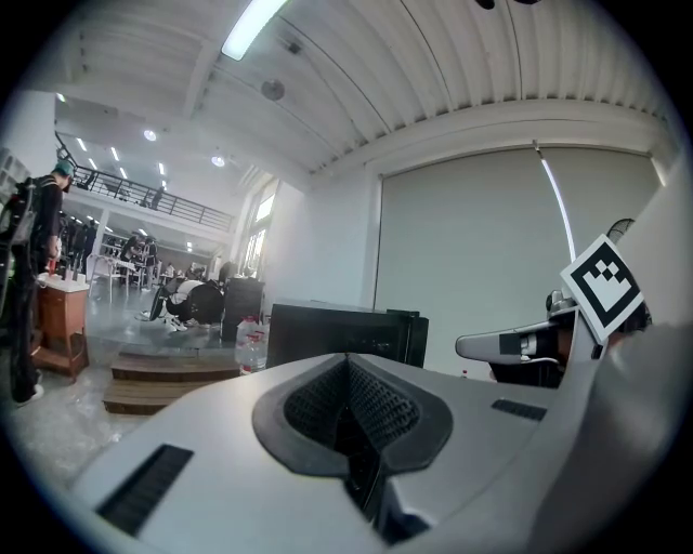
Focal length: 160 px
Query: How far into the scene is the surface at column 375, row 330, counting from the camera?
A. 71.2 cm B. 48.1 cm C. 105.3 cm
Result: B.
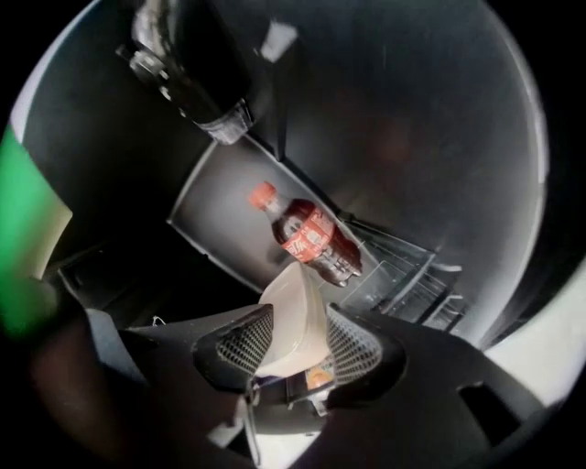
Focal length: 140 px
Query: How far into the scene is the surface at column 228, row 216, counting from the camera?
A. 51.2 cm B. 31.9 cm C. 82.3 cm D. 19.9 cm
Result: B.
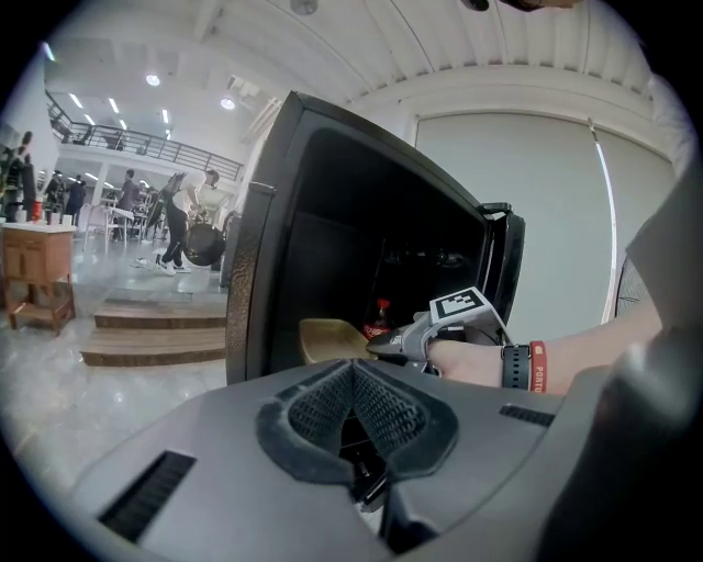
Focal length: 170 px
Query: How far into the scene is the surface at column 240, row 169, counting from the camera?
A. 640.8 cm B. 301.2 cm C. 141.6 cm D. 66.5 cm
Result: B.
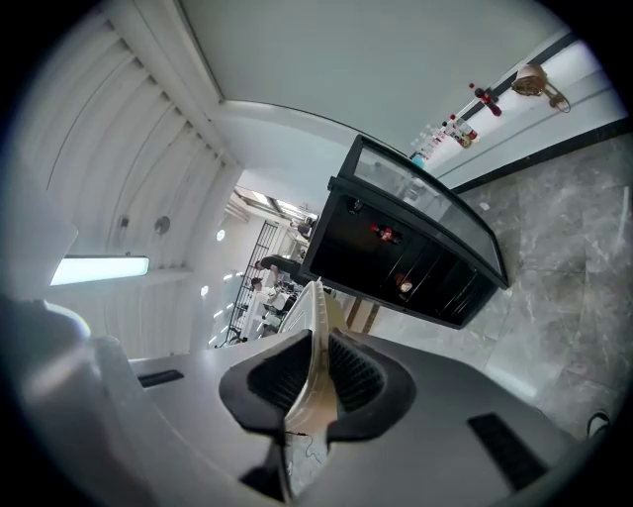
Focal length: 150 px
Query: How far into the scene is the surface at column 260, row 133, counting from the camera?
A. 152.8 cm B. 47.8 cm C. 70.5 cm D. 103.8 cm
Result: A.
